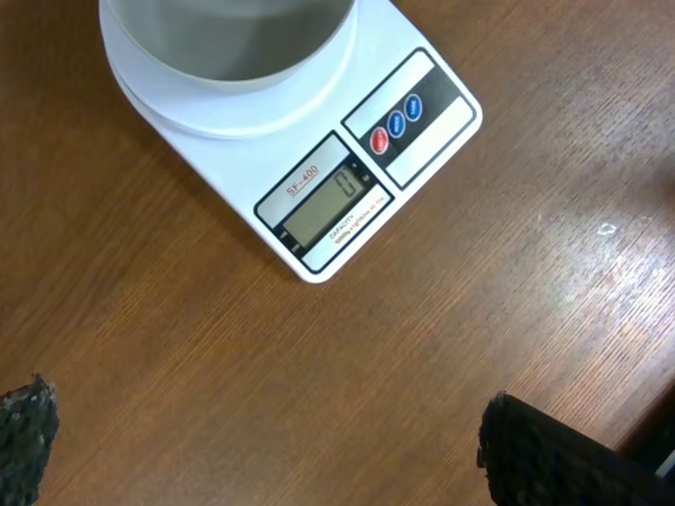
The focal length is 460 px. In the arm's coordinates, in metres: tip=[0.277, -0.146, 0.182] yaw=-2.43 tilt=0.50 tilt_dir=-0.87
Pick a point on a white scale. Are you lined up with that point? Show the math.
White scale: pixel (318, 148)
Going straight down, the gripper lands at: (271, 319)
Gap right in the image ≈ 0.027 m
Gap up in the image ≈ 0.103 m
Image right, in the arm's axes = (cos(yaw), sin(yaw)) = (cos(-2.43), sin(-2.43)) = (-0.757, -0.653)
Image up, in the arm's axes = (-sin(yaw), cos(yaw)) = (0.653, -0.757)
Move = gap right × image right + gap up × image up = 0.027 × (-0.757, -0.653) + 0.103 × (0.653, -0.757) = (0.047, -0.096) m
New position = tip + move = (0.277, -0.146) + (0.047, -0.096) = (0.324, -0.242) m
Length of the move = √(0.047² + (-0.096)²) = 0.107 m
Lined up (within 0.02 m)? 0.107 ≥ 0.02, so no
